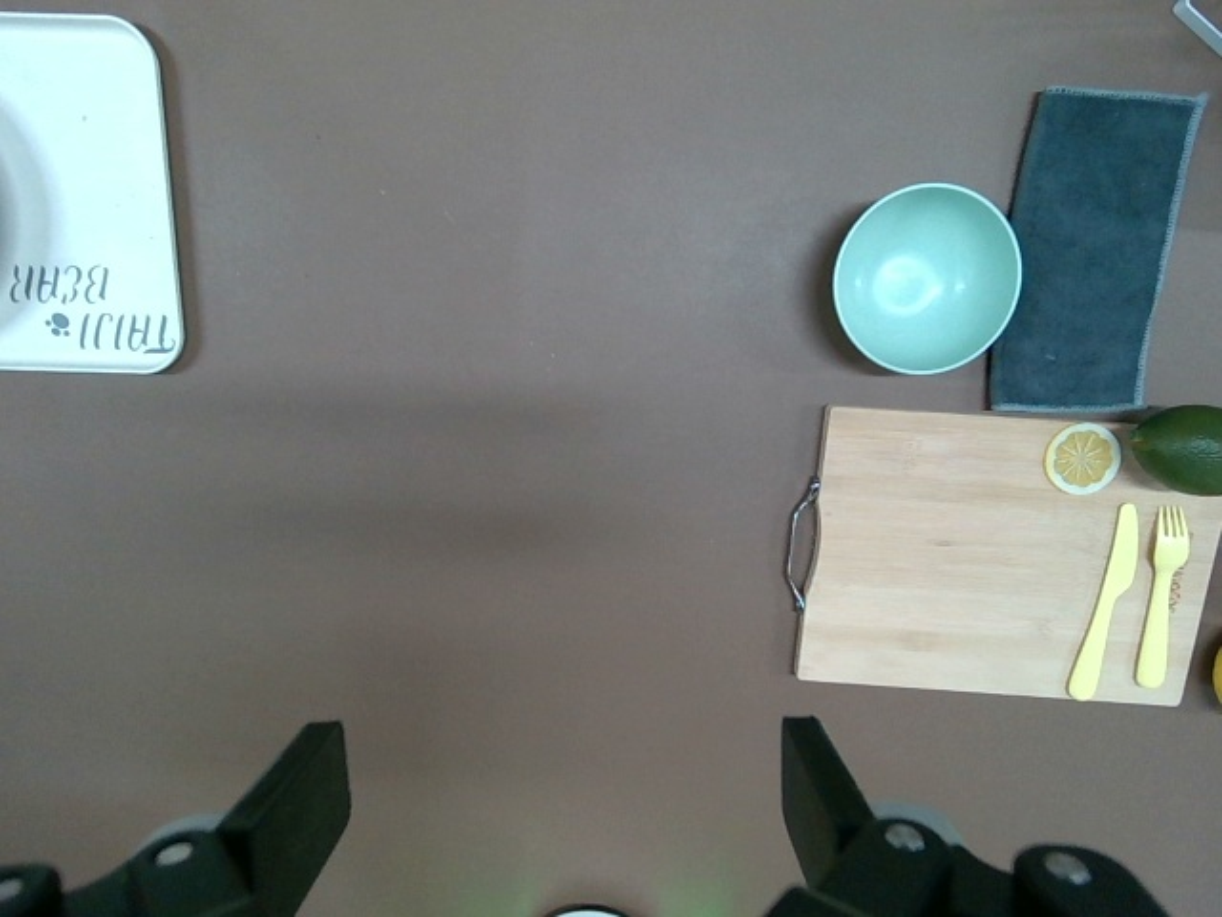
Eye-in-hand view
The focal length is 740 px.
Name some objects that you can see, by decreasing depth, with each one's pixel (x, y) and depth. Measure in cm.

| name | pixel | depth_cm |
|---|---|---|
| wooden cutting board | [948, 558] | 60.4 |
| yellow knife | [1119, 572] | 60.1 |
| yellow fork | [1171, 547] | 59.1 |
| white tray | [90, 276] | 58.6 |
| lemon slice | [1081, 459] | 58.3 |
| mint green bowl | [928, 277] | 55.9 |
| dark blue cloth | [1096, 199] | 55.1 |
| green avocado | [1180, 447] | 52.7 |

